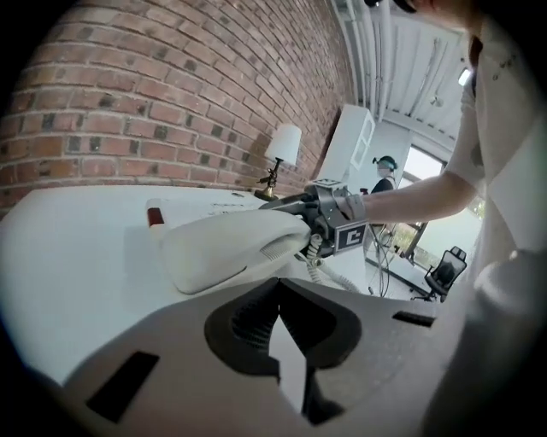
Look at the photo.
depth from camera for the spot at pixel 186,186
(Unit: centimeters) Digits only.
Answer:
41.9
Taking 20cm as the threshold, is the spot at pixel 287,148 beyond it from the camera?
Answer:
yes
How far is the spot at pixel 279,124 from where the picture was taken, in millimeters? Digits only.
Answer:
626
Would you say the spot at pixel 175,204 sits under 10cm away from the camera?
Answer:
no
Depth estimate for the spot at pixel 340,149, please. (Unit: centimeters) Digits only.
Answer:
115.8
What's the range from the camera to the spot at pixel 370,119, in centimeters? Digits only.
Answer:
96.1
